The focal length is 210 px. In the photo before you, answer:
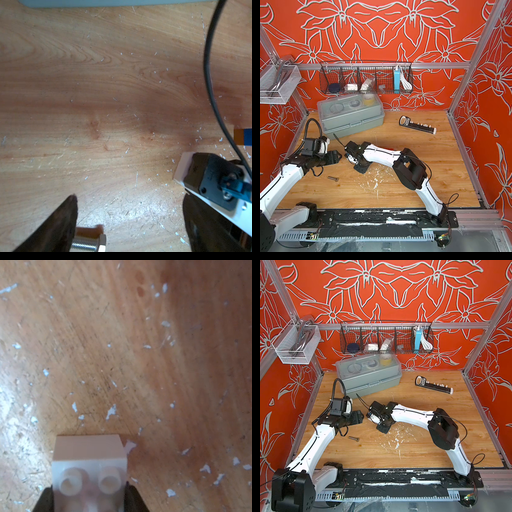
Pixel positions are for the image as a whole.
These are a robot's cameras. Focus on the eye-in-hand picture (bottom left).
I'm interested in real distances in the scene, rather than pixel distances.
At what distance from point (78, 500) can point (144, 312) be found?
0.265 feet

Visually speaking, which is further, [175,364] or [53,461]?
[175,364]

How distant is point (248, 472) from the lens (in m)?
0.130

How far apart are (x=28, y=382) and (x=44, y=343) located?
0.018m

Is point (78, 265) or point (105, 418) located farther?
point (105, 418)

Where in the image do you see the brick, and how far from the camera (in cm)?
(89, 487), 8.6 cm

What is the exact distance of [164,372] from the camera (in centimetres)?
10.2

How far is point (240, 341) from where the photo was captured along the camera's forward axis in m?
0.106

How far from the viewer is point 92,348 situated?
0.091 m

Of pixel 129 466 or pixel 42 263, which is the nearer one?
pixel 42 263

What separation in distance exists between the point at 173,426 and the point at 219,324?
49 millimetres

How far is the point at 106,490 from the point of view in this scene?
8.6cm

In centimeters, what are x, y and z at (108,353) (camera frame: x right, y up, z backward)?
(-0.9, 1.4, -9.3)

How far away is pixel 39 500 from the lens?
79mm

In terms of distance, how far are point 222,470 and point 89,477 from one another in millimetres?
79

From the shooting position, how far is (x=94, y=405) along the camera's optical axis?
99 mm

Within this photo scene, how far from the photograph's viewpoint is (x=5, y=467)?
0.097m

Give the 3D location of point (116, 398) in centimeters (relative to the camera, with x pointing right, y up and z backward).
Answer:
(-0.6, -0.5, -10.0)
